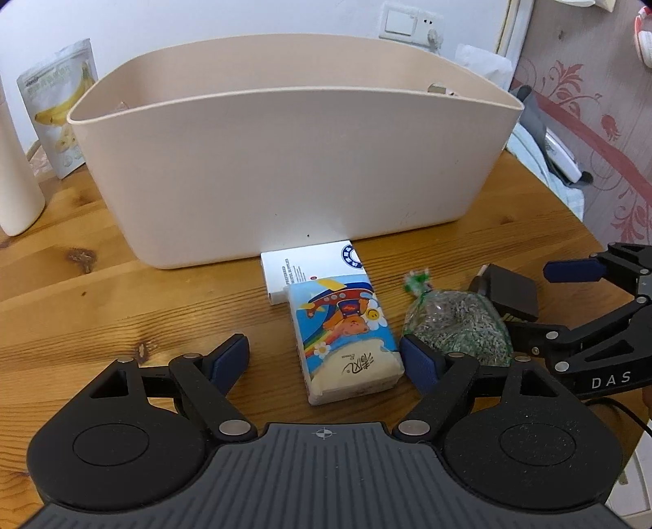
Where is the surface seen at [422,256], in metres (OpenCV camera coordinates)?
(0.073, -0.007, 0.219)

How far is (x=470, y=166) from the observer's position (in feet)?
0.594

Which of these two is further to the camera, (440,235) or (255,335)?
(440,235)

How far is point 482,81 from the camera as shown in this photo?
0.199 meters

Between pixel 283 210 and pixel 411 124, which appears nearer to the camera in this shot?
pixel 411 124

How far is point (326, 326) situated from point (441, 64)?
273 mm

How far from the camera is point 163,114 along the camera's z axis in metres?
0.097

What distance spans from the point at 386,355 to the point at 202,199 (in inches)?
4.73

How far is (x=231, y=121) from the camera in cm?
11.0

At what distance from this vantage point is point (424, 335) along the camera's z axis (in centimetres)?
15.0

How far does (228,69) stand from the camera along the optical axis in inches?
9.62

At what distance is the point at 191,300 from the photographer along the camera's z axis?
0.583ft

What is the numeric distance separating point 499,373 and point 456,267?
0.468 feet

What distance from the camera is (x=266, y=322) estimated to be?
0.174 m

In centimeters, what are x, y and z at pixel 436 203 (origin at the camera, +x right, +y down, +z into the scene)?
(8.0, -4.5, 20.4)

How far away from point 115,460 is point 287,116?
129mm

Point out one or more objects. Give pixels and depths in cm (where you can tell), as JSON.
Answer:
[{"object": "white box", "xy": [310, 261], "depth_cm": 18.7}, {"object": "banana snack pouch", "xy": [61, 106]}, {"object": "white bottle", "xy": [16, 183]}, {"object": "cartoon tissue pack", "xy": [346, 338], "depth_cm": 14.8}, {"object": "beige bin", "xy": [285, 163], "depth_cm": 13.7}, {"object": "black cube", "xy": [509, 293], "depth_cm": 16.3}]

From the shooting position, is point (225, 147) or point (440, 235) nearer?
point (225, 147)
